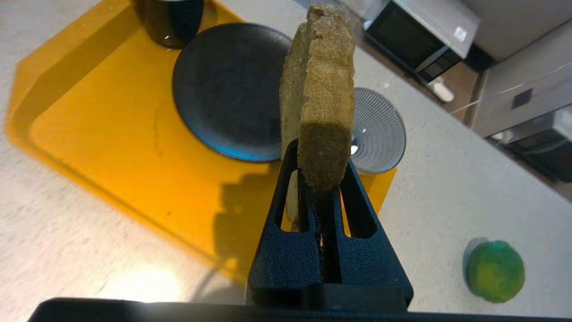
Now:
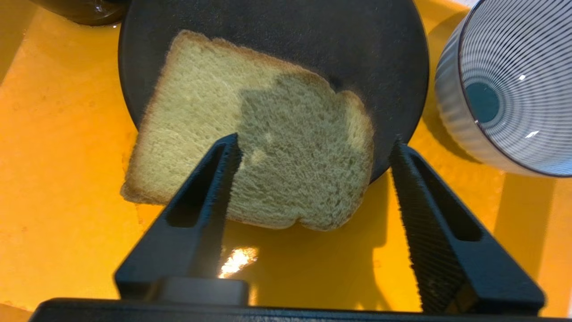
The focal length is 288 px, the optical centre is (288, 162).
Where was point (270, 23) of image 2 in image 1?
[250, 70]
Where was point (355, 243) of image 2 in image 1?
[265, 189]
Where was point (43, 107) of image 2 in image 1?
[121, 72]
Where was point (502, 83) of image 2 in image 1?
[358, 133]
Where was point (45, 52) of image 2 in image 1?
[132, 47]
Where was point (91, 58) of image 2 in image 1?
[154, 57]
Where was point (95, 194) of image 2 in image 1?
[133, 122]
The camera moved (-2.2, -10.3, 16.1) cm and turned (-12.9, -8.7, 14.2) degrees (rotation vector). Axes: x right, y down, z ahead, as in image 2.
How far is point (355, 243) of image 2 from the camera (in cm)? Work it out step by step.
Match in image 1: (265, 189)
Lens distortion: small
With the camera's turn undone = (265, 189) rotated by (12.9, 8.7, -14.2) degrees = (308, 124)
Parallax in y = 124 - 243 = -119 px
Pixels from centre = 124 - 162 = -38 px
Depth = (focal length × move down - pixels from centre × move ahead) / parallax = (288 × (-10.3) - (-38) × 16.1) / (-119) = (-2966.4 - (-611.8)) / (-119) = -2354.6 / (-119) = 19.8 cm
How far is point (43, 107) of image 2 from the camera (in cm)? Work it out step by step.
Match in image 1: (121, 72)
Lens distortion: too large to triangulate
Depth ≈ 18.1 cm
